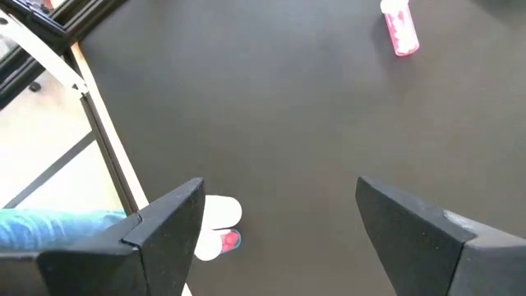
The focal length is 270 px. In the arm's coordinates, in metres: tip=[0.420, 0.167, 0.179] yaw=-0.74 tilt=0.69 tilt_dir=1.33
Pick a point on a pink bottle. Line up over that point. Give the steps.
Pink bottle: pixel (397, 13)
Spot straight below the gripper: (338, 205)
Error right in the image ≈ 0.075 m
Error up in the image ≈ 0.197 m
Image right, in the arm's axes = (cos(yaw), sin(yaw)) = (cos(-0.74), sin(-0.74)) = (0.738, -0.674)
Image up, in the arm's axes = (-sin(yaw), cos(yaw)) = (0.674, 0.738)
Move = error right · image right + error up · image up = 0.075 · (0.738, -0.674) + 0.197 · (0.674, 0.738) = (0.188, 0.095) m
New position = tip + move = (0.420, 0.167) + (0.188, 0.095) = (0.608, 0.262) m
Distance to move = √(0.188² + 0.095²) = 0.211 m
Lined up before moving (within 0.02 m)? 0.211 ≥ 0.02, so no
